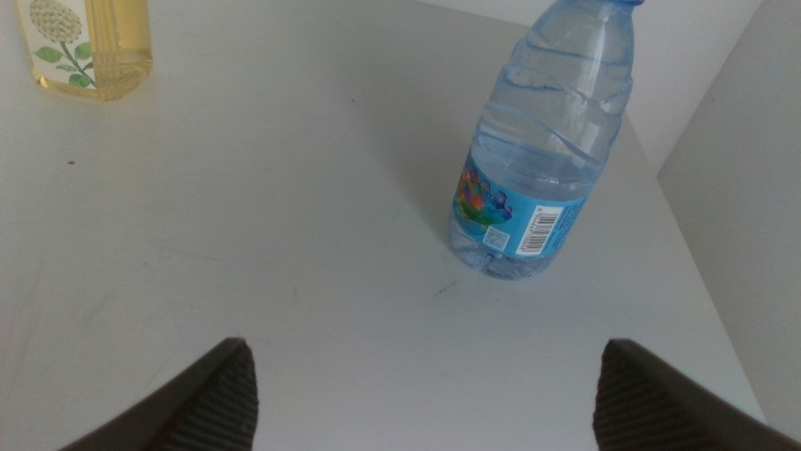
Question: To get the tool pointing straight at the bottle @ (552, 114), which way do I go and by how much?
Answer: 6.0 centimeters to the right; 3.0 centimeters up

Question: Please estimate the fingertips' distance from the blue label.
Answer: 16.7 centimeters

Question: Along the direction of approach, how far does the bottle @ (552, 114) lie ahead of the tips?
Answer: 15.1 centimeters

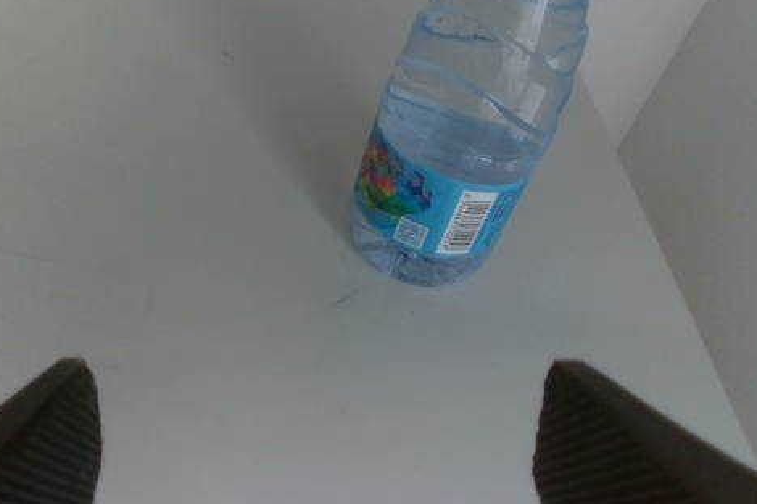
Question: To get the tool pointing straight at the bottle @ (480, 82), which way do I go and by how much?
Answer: 6.0 centimeters to the right; 2.6 centimeters up

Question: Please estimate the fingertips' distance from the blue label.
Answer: 16.5 centimeters

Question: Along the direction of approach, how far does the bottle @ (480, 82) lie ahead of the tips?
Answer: 15.0 centimeters

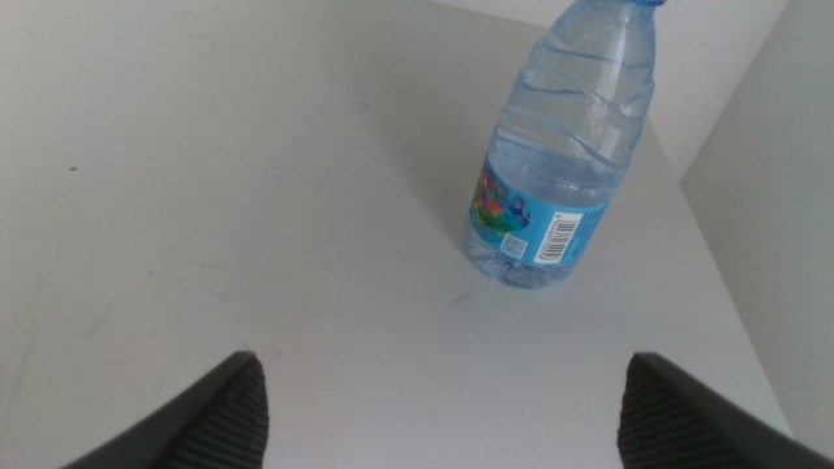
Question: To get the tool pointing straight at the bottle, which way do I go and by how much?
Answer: 5.8 centimeters to the right; 2.5 centimeters up

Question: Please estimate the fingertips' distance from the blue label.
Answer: 16.8 centimeters

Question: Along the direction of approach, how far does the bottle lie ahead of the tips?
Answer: 15.2 centimeters

